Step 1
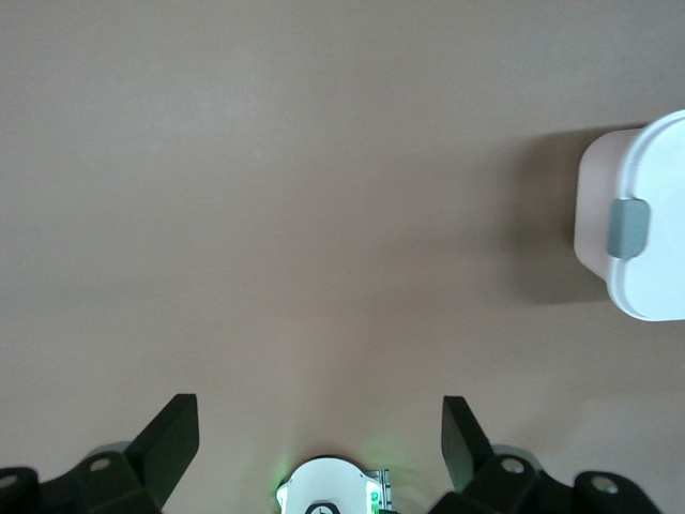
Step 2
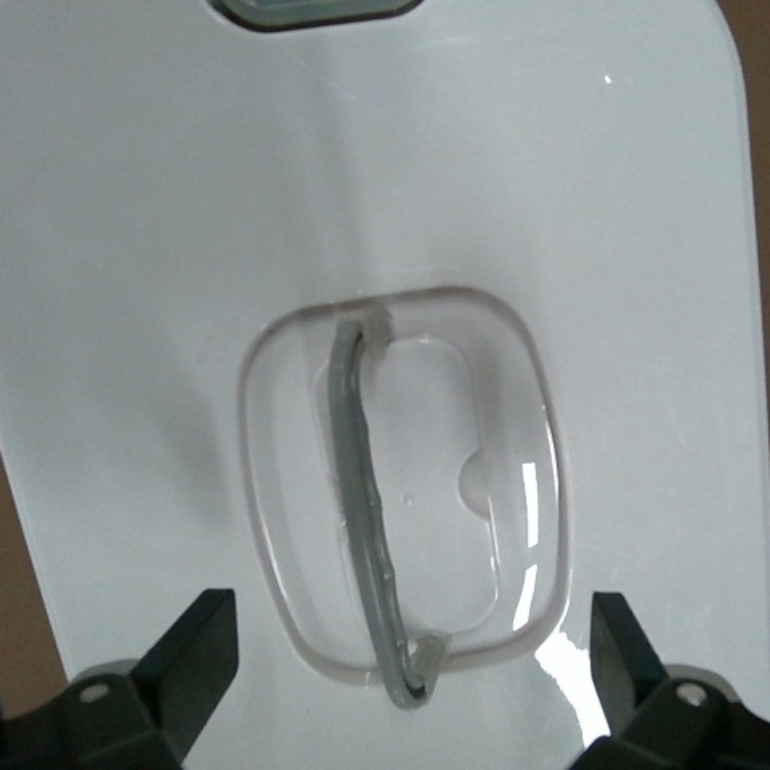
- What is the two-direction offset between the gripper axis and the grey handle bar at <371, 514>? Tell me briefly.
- 1.5 cm left and 2.2 cm up, then it's aligned.
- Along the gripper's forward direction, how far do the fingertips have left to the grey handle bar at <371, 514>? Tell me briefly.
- Roughly 2.9 cm ahead of the tips.
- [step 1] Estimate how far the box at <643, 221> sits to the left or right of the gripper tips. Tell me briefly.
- Roughly 33.2 cm right.
